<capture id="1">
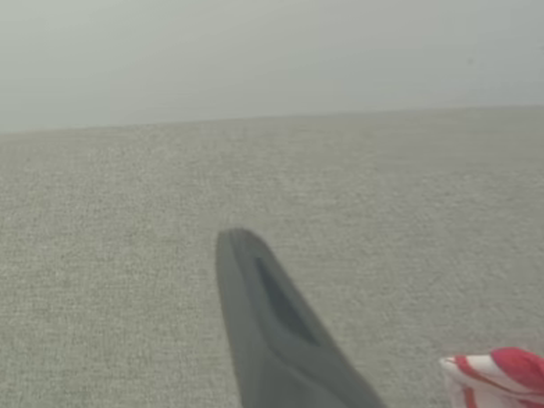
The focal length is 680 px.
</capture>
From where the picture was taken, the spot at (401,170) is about 42.1 centimetres away.
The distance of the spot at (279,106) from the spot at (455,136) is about 27.7 centimetres.
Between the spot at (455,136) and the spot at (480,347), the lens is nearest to the spot at (480,347).
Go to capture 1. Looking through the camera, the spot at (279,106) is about 72.0 centimetres away.
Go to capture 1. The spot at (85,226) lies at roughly 35.4 centimetres from the camera.
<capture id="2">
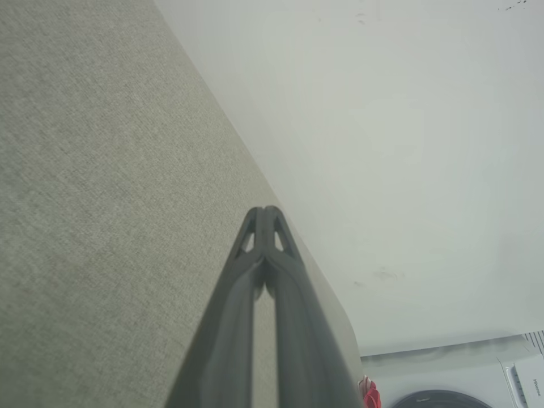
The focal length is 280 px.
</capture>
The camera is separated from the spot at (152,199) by 21.3 centimetres.
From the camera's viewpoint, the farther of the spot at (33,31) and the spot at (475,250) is the spot at (475,250).
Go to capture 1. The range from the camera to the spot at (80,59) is 66.1 centimetres.
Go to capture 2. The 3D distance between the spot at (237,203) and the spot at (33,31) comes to 22.5 centimetres.
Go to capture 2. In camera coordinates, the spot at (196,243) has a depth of 24.1 centimetres.
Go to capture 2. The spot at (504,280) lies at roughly 85.2 centimetres from the camera.
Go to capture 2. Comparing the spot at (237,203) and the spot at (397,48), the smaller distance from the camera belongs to the spot at (237,203).
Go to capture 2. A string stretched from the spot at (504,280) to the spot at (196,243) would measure 103.0 centimetres.
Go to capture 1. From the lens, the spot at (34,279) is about 31.1 centimetres away.
